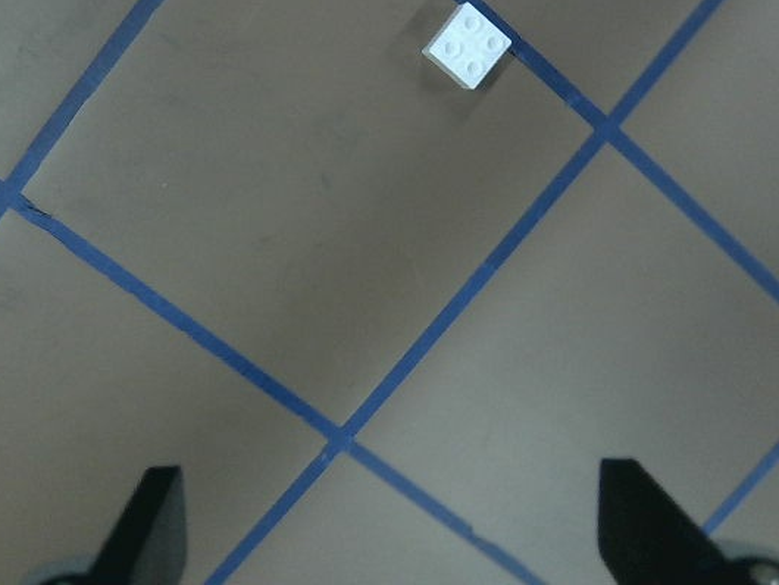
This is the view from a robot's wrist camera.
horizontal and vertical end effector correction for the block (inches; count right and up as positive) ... +2.2, +5.2
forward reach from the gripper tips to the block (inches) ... 8.3
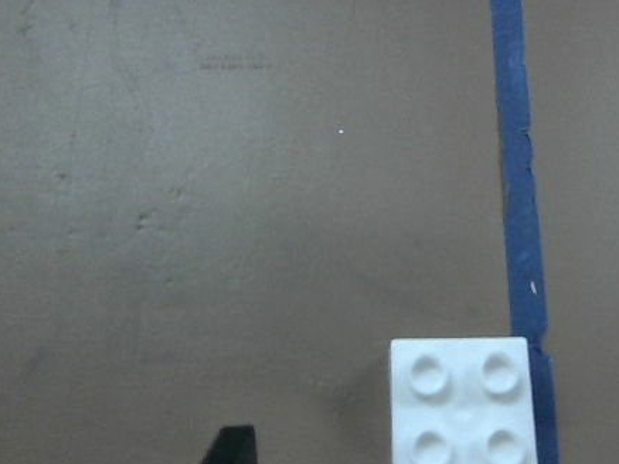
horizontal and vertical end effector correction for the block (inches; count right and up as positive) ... +0.1, +0.6
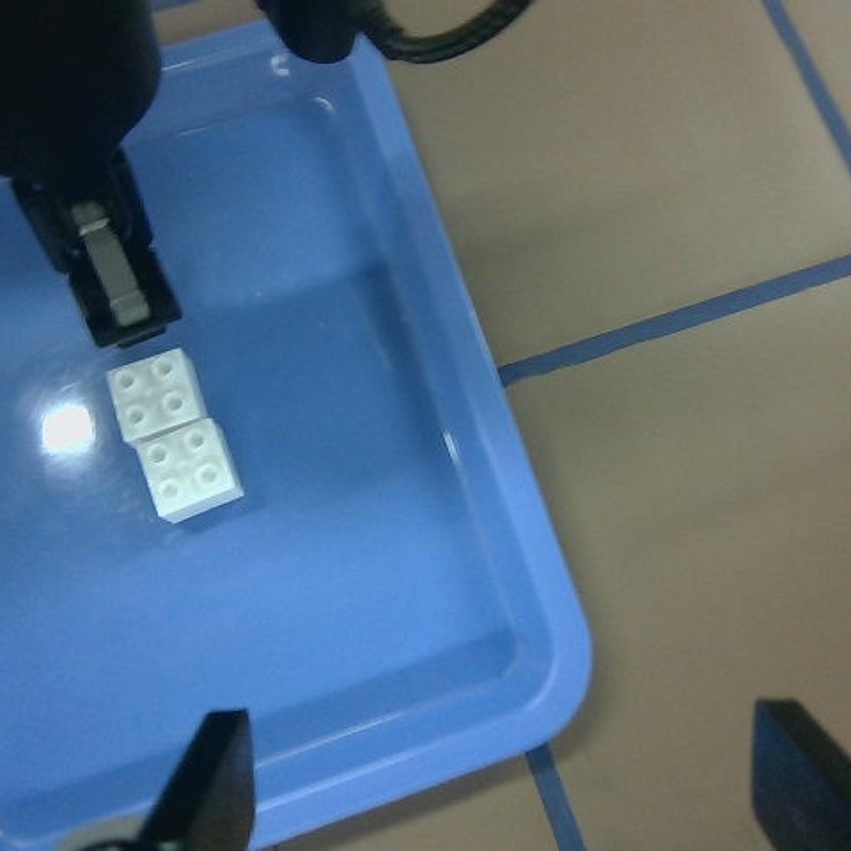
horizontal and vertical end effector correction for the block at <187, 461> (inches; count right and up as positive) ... -4.4, +0.9
